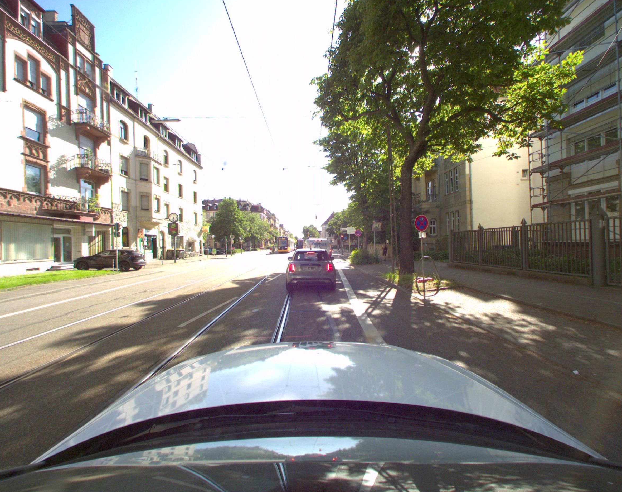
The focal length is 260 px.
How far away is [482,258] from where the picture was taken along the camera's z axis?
1242cm

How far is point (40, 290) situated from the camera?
34.0 feet

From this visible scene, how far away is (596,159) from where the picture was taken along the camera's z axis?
1273cm

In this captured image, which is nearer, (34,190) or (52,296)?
(52,296)

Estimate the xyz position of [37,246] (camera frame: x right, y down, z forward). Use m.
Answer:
(-18.05, 0.01, 16.74)

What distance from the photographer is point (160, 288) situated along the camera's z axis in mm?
9946

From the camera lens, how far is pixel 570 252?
8.21 m

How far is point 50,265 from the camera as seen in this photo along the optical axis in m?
17.5

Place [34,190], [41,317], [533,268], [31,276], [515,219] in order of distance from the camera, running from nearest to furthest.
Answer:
1. [41,317]
2. [533,268]
3. [31,276]
4. [34,190]
5. [515,219]

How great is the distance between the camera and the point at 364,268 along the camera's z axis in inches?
674

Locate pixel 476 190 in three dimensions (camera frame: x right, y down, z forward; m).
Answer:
(14.50, -4.84, 22.45)

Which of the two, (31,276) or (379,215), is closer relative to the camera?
(31,276)

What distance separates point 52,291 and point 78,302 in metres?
4.18

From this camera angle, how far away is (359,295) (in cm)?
780

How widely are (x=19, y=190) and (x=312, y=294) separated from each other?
20.4m

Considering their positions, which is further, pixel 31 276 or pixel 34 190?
pixel 34 190

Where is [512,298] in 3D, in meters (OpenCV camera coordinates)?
(5.25, 1.36, 6.69)

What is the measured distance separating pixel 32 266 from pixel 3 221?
123 inches

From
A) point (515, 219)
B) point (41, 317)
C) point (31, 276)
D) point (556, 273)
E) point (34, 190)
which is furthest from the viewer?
point (515, 219)

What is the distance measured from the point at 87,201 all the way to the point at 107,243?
454 centimetres

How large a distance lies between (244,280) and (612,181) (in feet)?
57.6

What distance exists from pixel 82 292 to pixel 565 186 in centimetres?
2364

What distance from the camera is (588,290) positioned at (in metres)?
6.94
